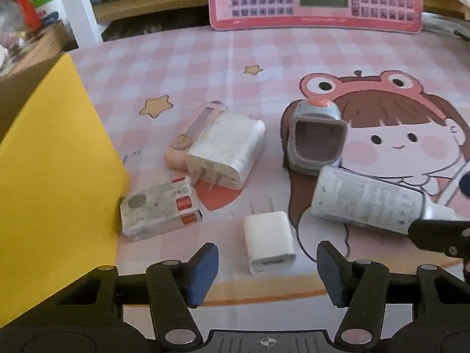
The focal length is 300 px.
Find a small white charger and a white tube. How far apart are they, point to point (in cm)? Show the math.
Small white charger: at (269, 242), depth ≈ 16.6 cm
White tube: at (369, 200), depth ≈ 17.6 cm
Gap in the image plane ≈ 6.5 cm
Depth gap = 17.6 − 16.6 = 1.0 cm
Distance = √(gap in the image plane² + depth gap²) = √(6.5² + 1.0²) = 6.6 cm
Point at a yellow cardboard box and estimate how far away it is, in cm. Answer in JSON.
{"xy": [40, 180], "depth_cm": 11.1}
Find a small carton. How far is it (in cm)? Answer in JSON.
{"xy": [160, 210], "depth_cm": 19.1}
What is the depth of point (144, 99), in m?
0.290
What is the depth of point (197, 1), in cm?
39.0
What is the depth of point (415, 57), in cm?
34.3
